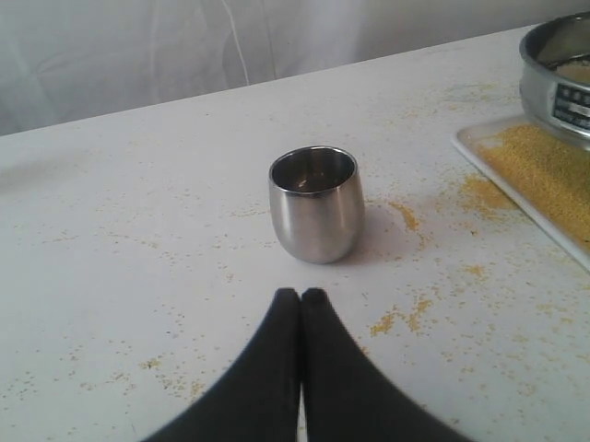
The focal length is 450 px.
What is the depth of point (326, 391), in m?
0.072
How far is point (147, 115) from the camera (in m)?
0.639
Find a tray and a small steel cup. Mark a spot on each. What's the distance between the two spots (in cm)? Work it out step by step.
Tray: pixel (466, 140), depth: about 48.0 cm
Small steel cup: pixel (324, 221), depth: about 31.6 cm
Gap in the image plane: about 17.7 cm
Depth gap = 48.0 - 31.6 = 16.4 cm
Total distance = sqrt(gap in the image plane^2 + depth gap^2) = sqrt(17.7^2 + 16.4^2) = 24.1 cm
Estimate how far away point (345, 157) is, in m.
0.340
